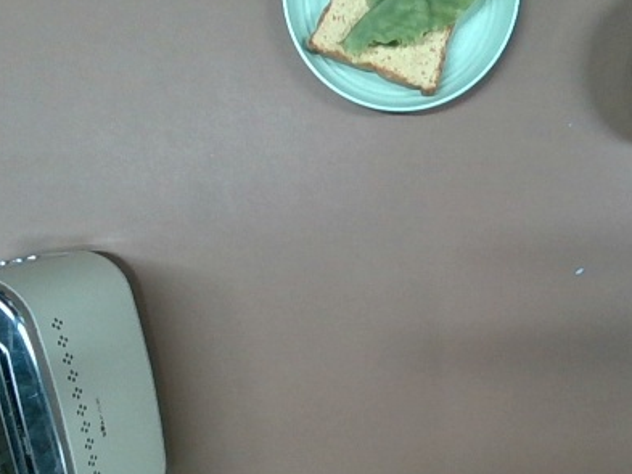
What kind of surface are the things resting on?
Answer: They are on a plain, flat, brownish-grey surface.
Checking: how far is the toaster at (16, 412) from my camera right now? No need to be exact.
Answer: 44 centimetres.
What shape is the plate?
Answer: Round
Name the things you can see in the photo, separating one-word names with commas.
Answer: toaster, plate, bread, lettuce
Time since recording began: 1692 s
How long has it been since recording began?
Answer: 1692 s
